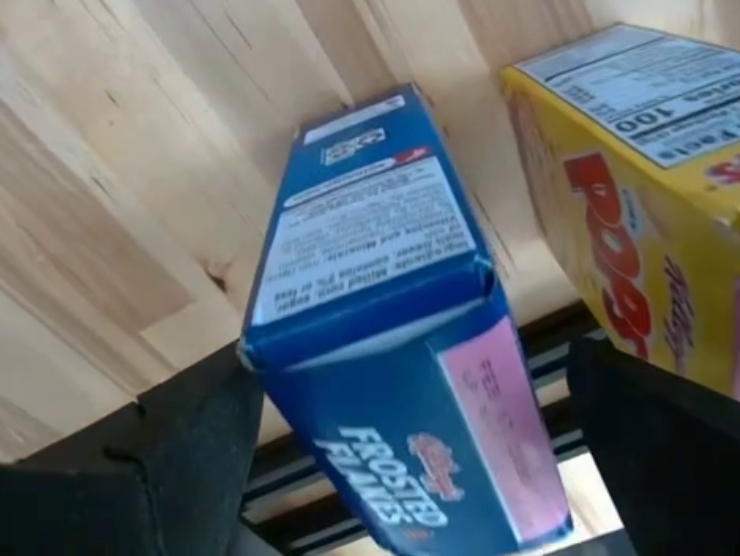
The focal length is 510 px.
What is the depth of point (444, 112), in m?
0.178
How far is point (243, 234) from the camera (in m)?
0.199
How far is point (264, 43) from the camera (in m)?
0.164
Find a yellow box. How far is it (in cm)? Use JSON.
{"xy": [696, 176], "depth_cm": 8.2}
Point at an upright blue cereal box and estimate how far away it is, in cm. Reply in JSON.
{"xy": [390, 329], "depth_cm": 7.3}
